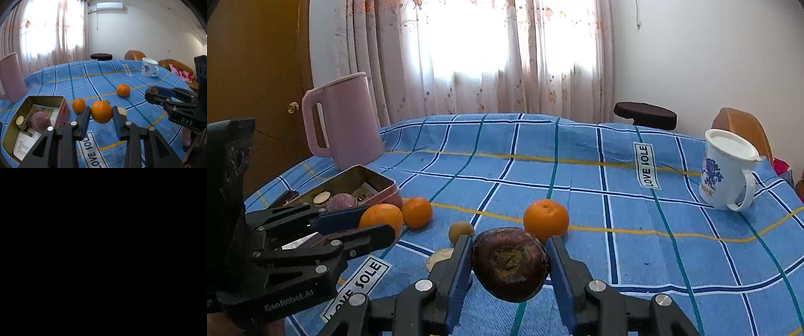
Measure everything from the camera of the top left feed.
The purple fruit at (40, 121) has a depth from the camera of 11.5 cm.
Out of the surface at (114, 79) and the pale round slice at (122, 110), the one further from the camera is the surface at (114, 79).
The surface at (148, 50) lies at roughly 200.6 cm from the camera.
The surface at (140, 89) sits 29.0 cm from the camera.
The surface at (97, 57) sits 196.8 cm from the camera.
The camera's distance to the surface at (49, 60) comes out to 99.8 cm.
Relative to the camera, the surface at (152, 38) sits at a depth of 176.6 cm.
